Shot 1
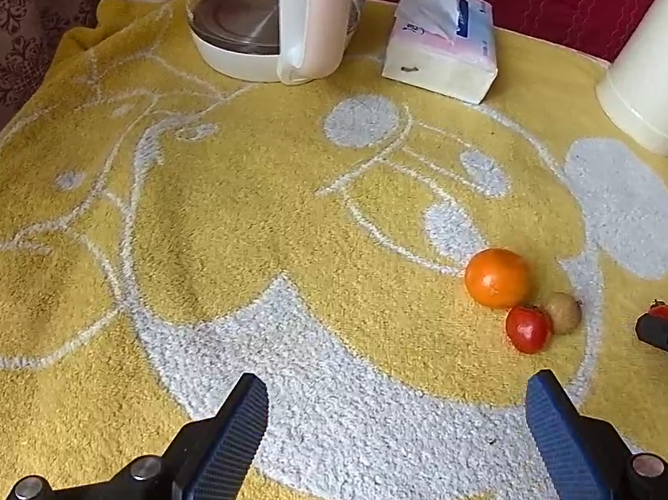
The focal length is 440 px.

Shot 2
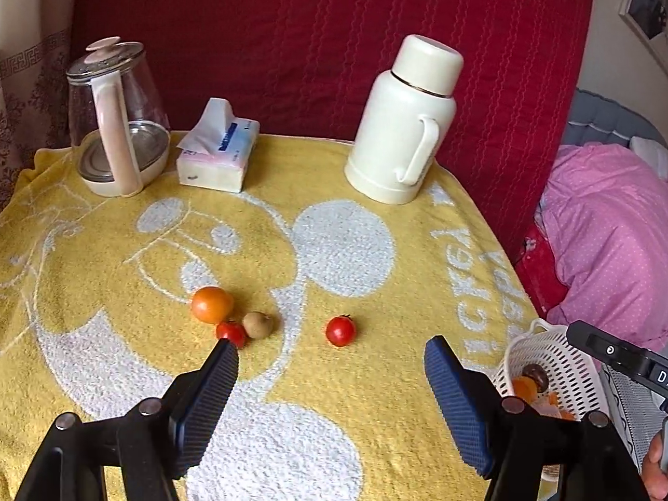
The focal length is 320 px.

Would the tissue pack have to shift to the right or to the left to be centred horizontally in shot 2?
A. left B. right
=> B
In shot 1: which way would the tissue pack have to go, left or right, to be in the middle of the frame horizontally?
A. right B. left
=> B
